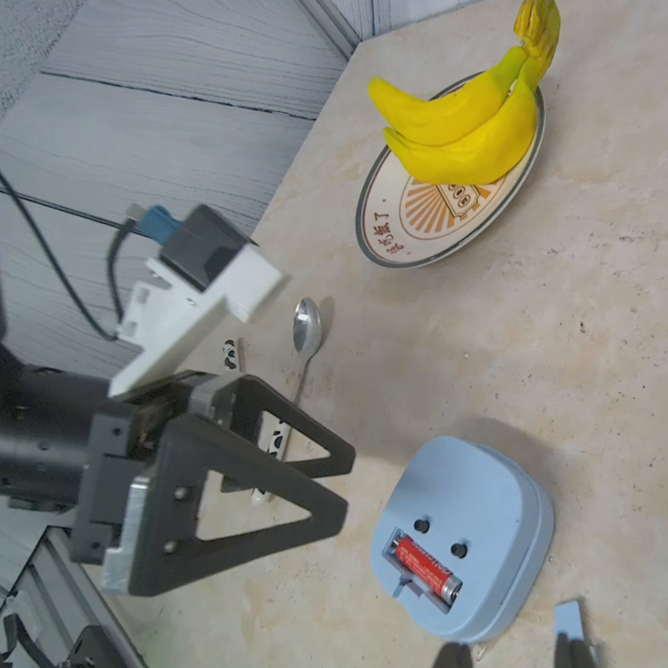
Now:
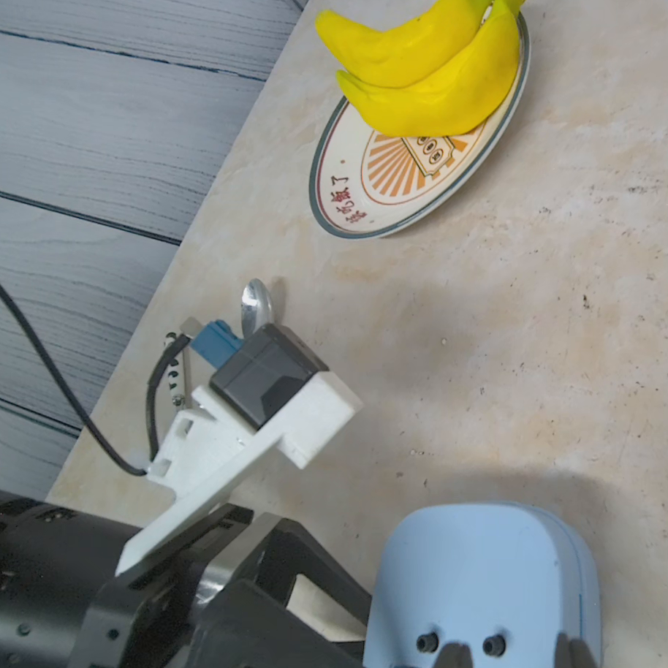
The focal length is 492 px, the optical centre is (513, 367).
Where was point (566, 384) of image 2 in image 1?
[564, 392]
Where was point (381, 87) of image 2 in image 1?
[421, 144]
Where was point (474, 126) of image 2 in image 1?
[497, 178]
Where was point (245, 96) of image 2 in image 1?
[295, 133]
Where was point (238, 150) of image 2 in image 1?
[289, 182]
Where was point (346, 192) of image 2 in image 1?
[386, 227]
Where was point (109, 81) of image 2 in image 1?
[183, 121]
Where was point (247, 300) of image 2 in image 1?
[299, 315]
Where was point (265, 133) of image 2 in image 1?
[314, 169]
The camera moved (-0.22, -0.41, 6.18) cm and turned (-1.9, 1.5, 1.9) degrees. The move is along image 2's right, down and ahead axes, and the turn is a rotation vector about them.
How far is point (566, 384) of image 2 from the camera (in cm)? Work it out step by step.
Same point in image 1: (564, 392)
Lens distortion: small
Without the rotation = (564, 392) rotated by (1.9, -1.5, -1.9) degrees = (551, 374)
Parallax in x = 551 − 566 = -15 px
Pixels from centre = 551 − 513 = 38 px
Depth = (focal length × move right − pixels from centre × move ahead) ÷ parallax = (492 × (-0.22) − 38 × 6.18) ÷ (-15) = (-108.24 − 234.84) ÷ (-15) = -343.08 ÷ (-15) = 22.9 cm
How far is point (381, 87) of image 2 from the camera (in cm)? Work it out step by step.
Same point in image 1: (421, 144)
Lens distortion: small, but non-square pixels can throw off triangulation
Estimated depth ≈ 32.4 cm
